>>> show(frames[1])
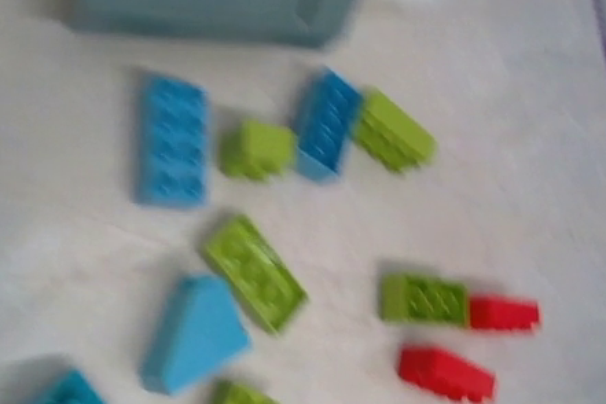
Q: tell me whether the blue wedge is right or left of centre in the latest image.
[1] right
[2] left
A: 2
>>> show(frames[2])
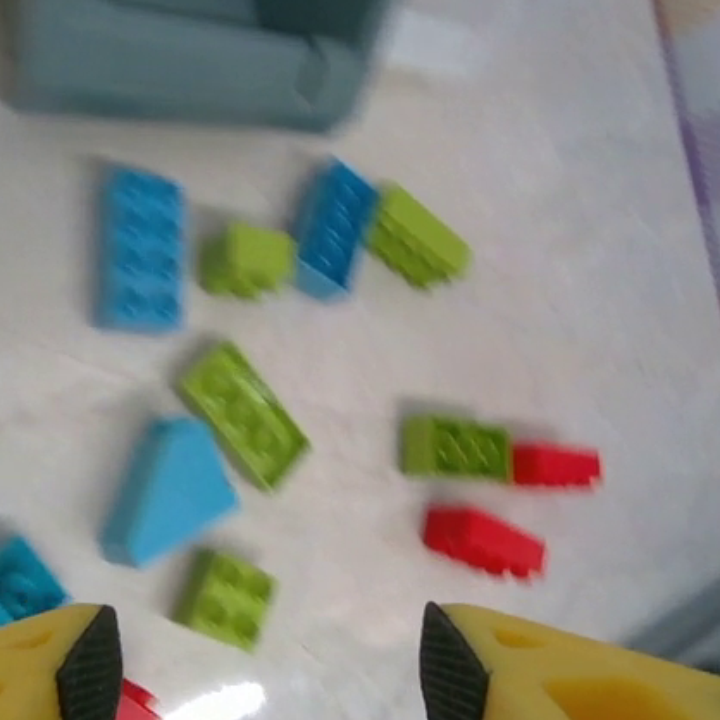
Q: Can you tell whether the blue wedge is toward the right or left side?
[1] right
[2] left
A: 2
